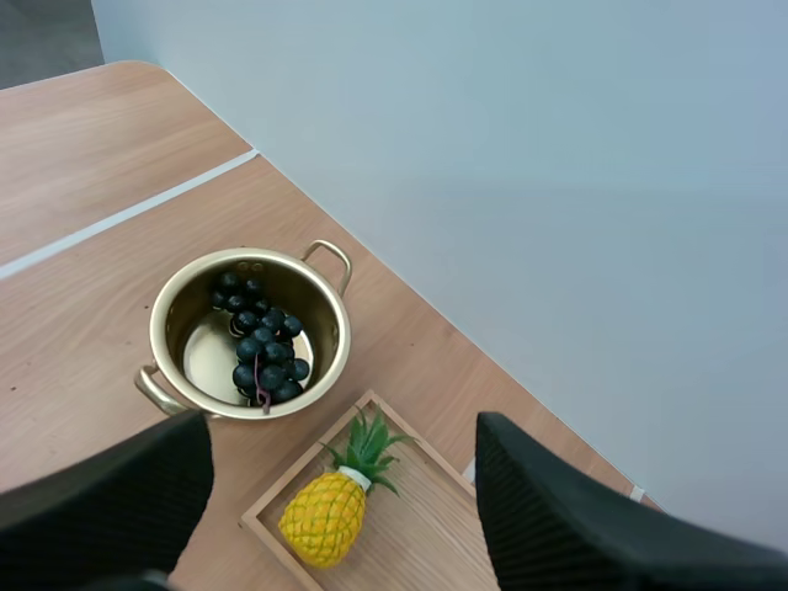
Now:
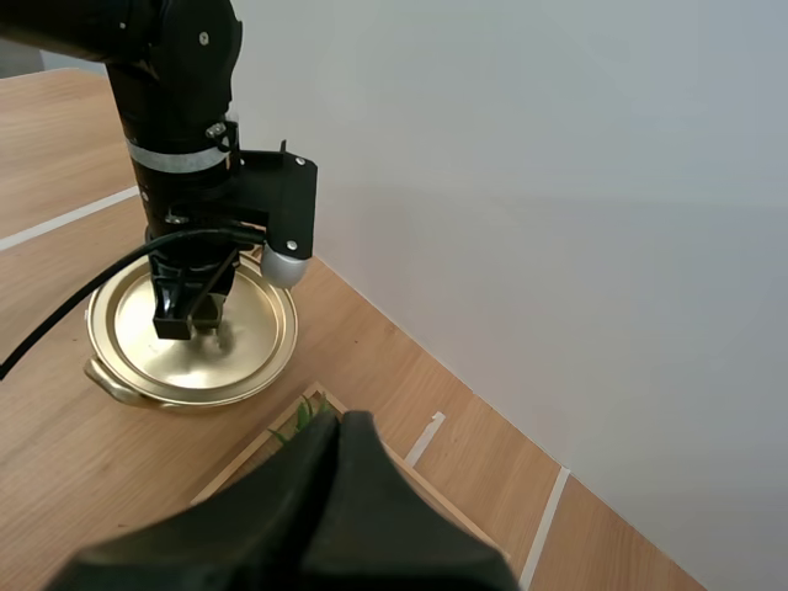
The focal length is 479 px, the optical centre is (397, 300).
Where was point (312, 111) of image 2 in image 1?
[367, 99]
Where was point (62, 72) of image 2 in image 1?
[120, 64]
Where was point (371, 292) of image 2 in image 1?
[428, 291]
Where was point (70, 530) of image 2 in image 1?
hidden
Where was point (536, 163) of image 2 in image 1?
[623, 155]
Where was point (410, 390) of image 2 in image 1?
[469, 398]
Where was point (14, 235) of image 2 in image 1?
[72, 235]
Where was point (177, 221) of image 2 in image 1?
moved
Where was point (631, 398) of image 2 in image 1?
[723, 421]
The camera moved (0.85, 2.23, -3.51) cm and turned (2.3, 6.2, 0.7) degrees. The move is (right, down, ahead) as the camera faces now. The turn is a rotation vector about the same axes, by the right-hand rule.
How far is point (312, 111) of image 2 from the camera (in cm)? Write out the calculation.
Match in image 1: (367, 99)
Lens distortion: small
Without the rotation = (367, 99) rotated by (-2.3, -6.2, -0.7) degrees = (313, 120)
Parallax in y = 120 - 111 = 9 px, too small to triangulate
Depth by eye ≈ 50.0 cm
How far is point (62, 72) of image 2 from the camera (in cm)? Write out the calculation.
Match in image 1: (120, 64)
Lens distortion: small
Without the rotation = (120, 64) rotated by (-2.3, -6.2, -0.7) degrees = (49, 75)
Parallax in x = 49 - 62 = -13 px
Pixels from centre = 49 - 397 = -348 px
Depth = (focal length × move right - pixels from centre × move ahead) / parallax = (479 × 0.85 - (-348) × (-3.51)) / (-13) = (407.15 - 1221.48) / (-13) = -814.33 / (-13) = 62.6 cm
